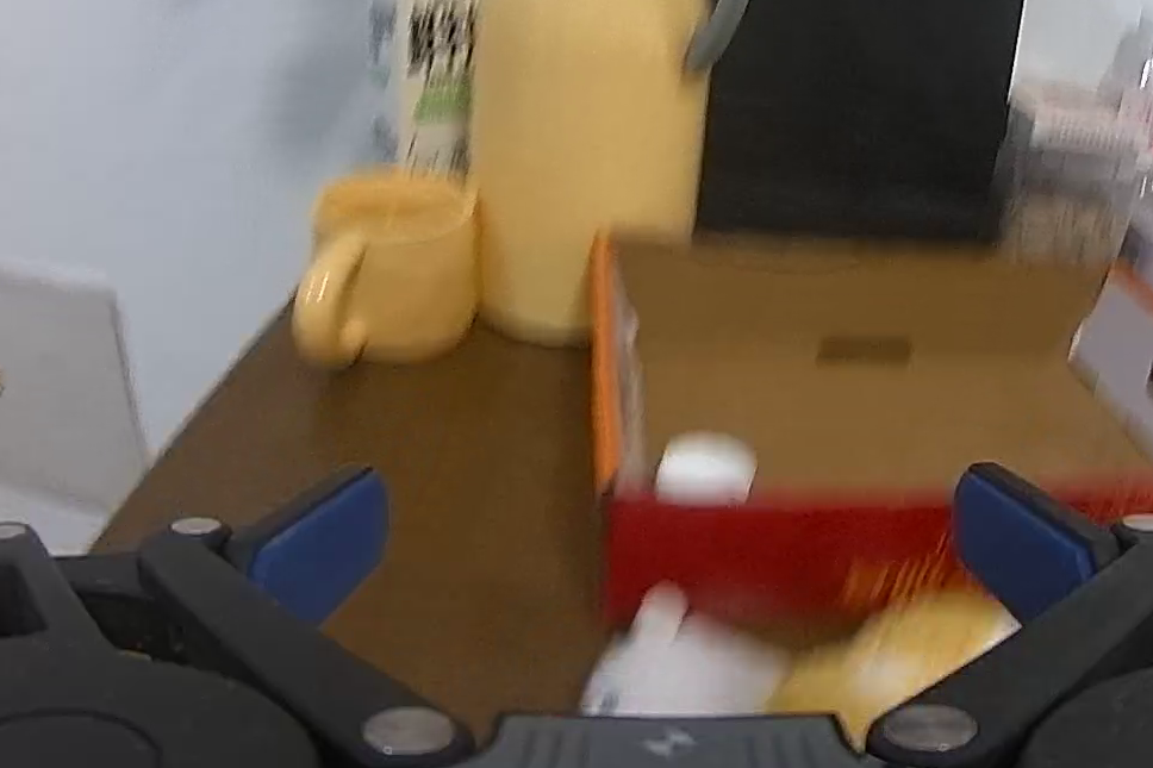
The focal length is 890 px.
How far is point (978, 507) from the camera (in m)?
0.132
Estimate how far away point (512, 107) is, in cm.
48.0
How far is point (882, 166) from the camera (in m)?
0.630
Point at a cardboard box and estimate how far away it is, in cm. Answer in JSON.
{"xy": [866, 373], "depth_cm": 51.3}
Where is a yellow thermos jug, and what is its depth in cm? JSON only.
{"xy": [594, 50], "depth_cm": 46.1}
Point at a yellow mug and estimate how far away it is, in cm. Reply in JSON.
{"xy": [390, 287], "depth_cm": 46.4}
